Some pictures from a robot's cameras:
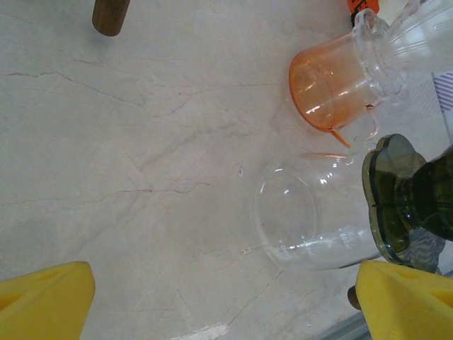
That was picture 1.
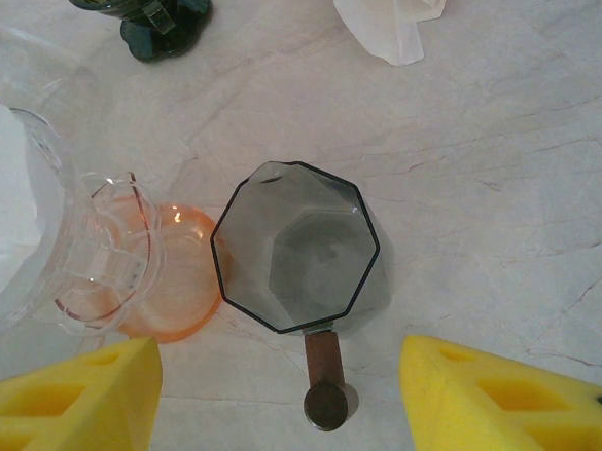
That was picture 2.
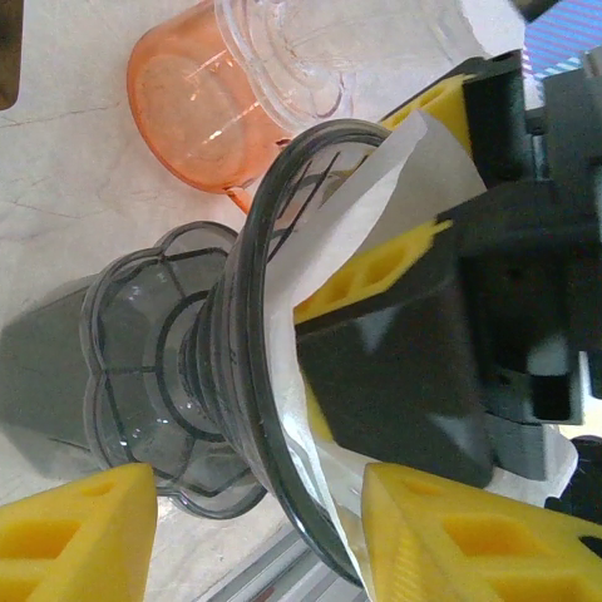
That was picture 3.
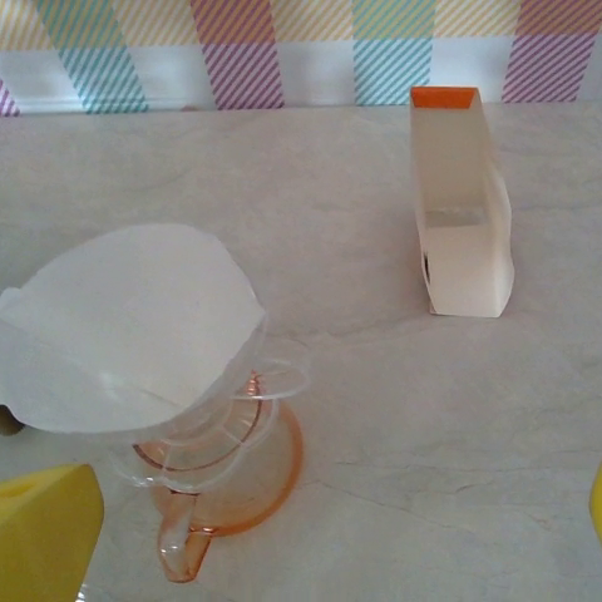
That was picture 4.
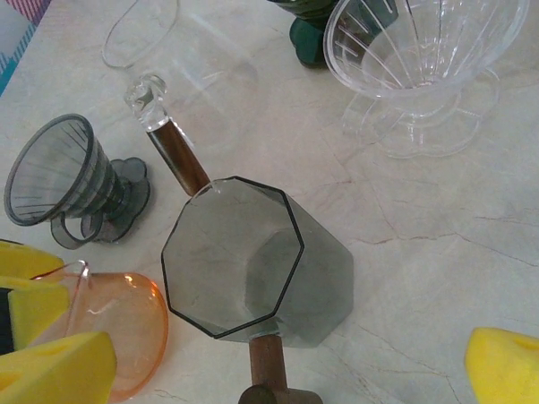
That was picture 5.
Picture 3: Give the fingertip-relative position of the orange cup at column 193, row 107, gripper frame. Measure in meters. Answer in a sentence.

My fingers reach the orange cup at column 193, row 107 once I move 0.033 m to the left, 0.051 m up and 0.213 m forward.

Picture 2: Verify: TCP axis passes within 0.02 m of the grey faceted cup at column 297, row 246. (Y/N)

N

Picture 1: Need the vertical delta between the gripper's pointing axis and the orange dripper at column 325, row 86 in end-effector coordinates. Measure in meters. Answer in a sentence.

Viewed through the wrist-mounted camera, the orange dripper at column 325, row 86 is displaced vertically from the gripper's boresight by 0.025 m up.

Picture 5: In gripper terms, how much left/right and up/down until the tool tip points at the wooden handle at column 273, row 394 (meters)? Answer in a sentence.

You point straight at the wooden handle at column 273, row 394 after moving 0.005 m to the left and 0.062 m down.

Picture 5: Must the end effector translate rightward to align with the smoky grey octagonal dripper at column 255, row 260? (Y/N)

N

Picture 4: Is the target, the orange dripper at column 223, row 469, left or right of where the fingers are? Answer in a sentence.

To grasp the orange dripper at column 223, row 469, the jaws have to slide left.

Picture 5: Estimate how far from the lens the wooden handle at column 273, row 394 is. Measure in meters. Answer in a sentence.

The photo places the wooden handle at column 273, row 394 at a depth of 0.149 m.

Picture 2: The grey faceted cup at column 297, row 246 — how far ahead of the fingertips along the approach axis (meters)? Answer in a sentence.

Depth-wise, along the approach, the grey faceted cup at column 297, row 246 lies in front of the fingers by 0.103 m.

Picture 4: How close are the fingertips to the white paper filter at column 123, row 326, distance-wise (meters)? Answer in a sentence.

The Euclidean distance from the gripper fingertips to the white paper filter at column 123, row 326 is 0.165 m.

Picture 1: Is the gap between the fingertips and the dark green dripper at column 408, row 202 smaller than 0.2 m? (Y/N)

Y

